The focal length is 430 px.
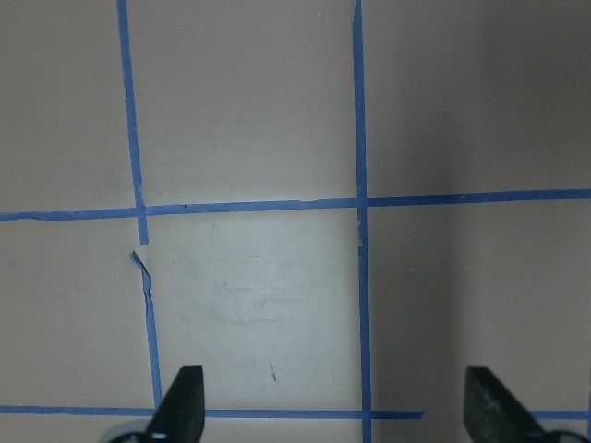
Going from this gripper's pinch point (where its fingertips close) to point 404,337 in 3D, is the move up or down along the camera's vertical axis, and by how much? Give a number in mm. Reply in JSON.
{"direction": "down", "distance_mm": 66}

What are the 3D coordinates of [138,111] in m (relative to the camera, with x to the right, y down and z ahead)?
(-0.170, -0.119, 0.456)

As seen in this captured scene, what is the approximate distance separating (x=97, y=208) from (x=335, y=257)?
26.9cm

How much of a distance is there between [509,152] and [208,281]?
1.123 ft

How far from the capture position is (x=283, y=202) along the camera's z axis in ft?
1.493

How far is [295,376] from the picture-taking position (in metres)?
0.481

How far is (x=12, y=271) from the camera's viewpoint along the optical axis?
495 mm

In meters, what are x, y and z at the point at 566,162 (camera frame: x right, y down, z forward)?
(0.266, -0.060, 0.424)

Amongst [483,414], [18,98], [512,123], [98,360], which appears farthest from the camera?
[98,360]

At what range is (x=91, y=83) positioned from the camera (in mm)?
456

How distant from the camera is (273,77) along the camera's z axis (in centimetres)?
43.8

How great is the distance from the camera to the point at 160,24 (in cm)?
44.1

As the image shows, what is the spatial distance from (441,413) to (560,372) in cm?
13.2

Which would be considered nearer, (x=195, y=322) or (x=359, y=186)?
(x=359, y=186)

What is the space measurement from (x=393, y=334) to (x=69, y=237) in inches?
14.83

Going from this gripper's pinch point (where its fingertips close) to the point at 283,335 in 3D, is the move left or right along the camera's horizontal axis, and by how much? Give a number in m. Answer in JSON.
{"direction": "left", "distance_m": 0.028}

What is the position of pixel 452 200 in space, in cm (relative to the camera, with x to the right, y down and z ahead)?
(15.9, -2.3, 43.9)

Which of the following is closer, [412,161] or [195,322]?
[412,161]

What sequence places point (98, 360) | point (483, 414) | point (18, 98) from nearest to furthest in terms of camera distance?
1. point (483, 414)
2. point (18, 98)
3. point (98, 360)

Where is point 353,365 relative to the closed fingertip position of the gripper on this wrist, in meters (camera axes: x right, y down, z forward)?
(0.049, 0.100, 0.313)

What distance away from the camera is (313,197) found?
1.482 feet

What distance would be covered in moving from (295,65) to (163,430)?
0.389 meters

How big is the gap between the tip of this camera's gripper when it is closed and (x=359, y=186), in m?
0.306

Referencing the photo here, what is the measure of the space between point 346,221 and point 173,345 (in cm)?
24.3

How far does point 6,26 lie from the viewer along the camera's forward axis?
0.455 m

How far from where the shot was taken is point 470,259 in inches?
17.56

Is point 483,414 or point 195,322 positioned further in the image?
point 195,322
